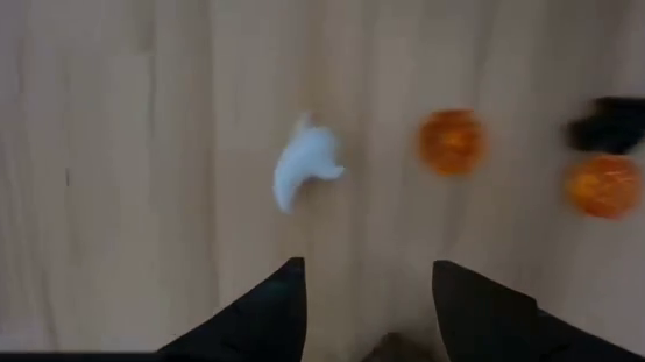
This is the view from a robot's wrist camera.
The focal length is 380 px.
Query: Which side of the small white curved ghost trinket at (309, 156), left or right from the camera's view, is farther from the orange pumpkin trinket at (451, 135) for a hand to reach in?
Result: Left
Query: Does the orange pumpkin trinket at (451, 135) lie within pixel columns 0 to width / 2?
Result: No
